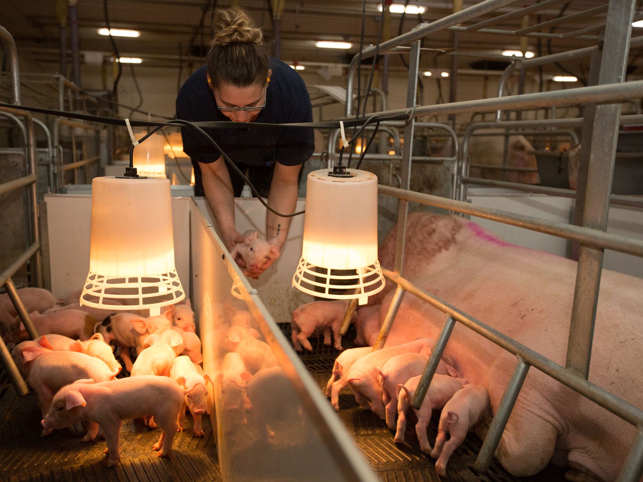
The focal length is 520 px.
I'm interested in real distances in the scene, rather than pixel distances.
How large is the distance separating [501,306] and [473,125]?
1558 mm

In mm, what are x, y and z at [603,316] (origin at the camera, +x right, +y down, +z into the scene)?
(754, 203, 1407)

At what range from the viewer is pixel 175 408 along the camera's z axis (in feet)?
4.66

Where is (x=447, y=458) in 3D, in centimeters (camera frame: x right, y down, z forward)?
(32, 56, 135)

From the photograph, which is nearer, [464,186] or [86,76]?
[464,186]

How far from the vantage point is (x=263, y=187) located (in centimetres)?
258

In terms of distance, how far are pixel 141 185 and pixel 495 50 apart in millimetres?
9250

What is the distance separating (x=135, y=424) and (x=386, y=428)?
758 mm

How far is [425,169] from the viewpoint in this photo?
9.28 ft

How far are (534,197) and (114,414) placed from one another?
2532 millimetres

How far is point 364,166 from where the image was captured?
9.17ft

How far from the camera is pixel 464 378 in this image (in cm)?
159

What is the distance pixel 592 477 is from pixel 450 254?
1079mm

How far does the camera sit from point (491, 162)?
21.0 ft

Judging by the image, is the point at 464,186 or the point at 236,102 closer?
the point at 236,102

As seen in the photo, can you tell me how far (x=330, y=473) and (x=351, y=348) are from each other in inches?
62.3

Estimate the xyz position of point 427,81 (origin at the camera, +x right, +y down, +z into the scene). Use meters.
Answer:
(2.36, -3.57, 11.69)

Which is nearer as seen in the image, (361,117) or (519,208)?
(361,117)

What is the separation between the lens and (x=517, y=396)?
1.28 metres

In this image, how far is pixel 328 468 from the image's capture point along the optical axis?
52 centimetres

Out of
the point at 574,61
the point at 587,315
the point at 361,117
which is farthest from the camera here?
the point at 574,61

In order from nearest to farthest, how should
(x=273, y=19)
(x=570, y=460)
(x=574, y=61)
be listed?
1. (x=570, y=460)
2. (x=273, y=19)
3. (x=574, y=61)

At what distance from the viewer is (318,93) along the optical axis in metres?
4.54
